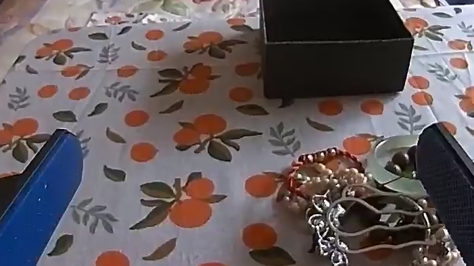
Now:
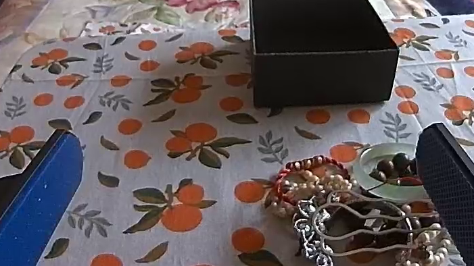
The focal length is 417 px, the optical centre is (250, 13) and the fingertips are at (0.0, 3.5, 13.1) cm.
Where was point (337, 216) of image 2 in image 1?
[352, 211]
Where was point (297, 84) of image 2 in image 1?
[309, 74]
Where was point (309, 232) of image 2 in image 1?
[324, 228]
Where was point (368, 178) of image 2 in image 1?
[383, 171]
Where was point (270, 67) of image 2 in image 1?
[281, 56]
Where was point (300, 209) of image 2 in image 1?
[314, 204]
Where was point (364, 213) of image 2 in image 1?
[379, 208]
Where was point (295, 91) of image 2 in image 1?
[307, 81]
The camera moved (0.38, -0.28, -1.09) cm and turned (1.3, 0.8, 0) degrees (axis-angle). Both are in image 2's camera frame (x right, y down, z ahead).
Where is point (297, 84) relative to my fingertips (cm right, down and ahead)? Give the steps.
Same point in image 1: (309, 74)
Lens distortion: small
With the camera's turn undone = (309, 74) rotated by (-1.3, -0.8, 0) degrees = (303, 84)
Shift in x = 303 - 297 = 6 px, too small to triangulate
Estimated depth ≈ 35.3 cm
Right of the camera ≈ 4.1 cm
Down from the camera ≈ 6.1 cm
From the fingertips = (right, down, depth) - fingertips = (4.1, 6.1, 35.3) - (0.0, 3.5, 13.1) = (4.1, 2.6, 22.2) cm
Between the fingers? no
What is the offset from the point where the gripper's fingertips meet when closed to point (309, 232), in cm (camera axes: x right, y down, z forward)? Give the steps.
Same point in image 1: (324, 228)
Lens distortion: large, but it has little effect on this depth
With the camera's turn undone = (324, 228) rotated by (-1.3, -0.8, 0) degrees = (319, 240)
Shift in x = 319 - 309 = 10 px
Pixels from centre = 319 - 250 = 69 px
Depth = (focal length * move right - pixels from centre * move ahead) / shift = (417 * 0.38 - 69 * (-1.09)) / 10 = (158.46 - (-75.21)) / 10 = 233.67 / 10 = 23.4 cm
Right of the camera ≈ 3.7 cm
Down from the camera ≈ 13.8 cm
From the fingertips = (right, down, depth) - fingertips = (3.7, 13.8, 23.4) - (0.0, 3.5, 13.1) = (3.7, 10.3, 10.3) cm
Between the fingers? no
